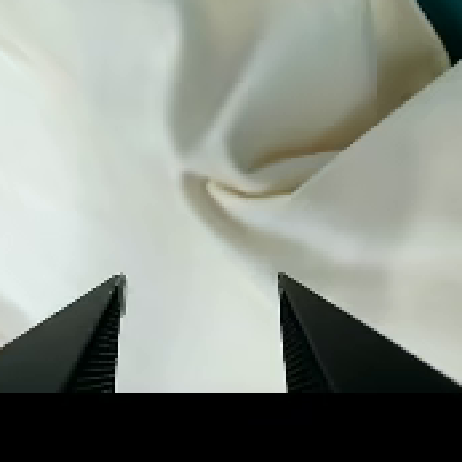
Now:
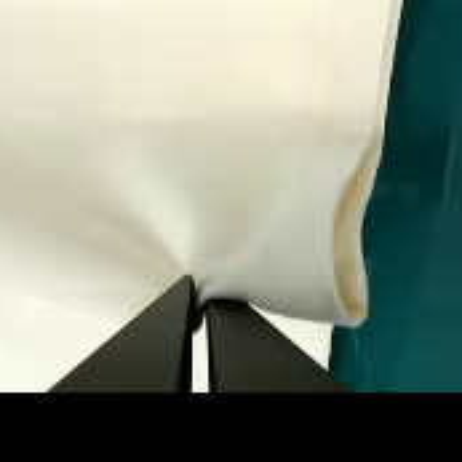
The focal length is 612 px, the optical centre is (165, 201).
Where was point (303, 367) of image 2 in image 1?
on the gripper
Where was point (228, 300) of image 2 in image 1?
on the gripper
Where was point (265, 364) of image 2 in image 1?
on the gripper
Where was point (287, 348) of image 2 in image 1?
on the gripper
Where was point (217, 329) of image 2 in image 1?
on the gripper
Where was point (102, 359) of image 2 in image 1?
on the gripper
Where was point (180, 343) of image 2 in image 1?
on the gripper
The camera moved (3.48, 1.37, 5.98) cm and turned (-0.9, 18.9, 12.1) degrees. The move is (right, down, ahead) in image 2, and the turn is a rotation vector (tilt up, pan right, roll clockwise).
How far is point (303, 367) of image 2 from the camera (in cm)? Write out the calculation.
Same point in image 1: it moves with the camera, so can't triangulate
Depth ~ 11.4 cm
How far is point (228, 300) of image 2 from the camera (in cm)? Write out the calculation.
Same point in image 1: it moves with the camera, so can't triangulate
Depth ~ 14.9 cm
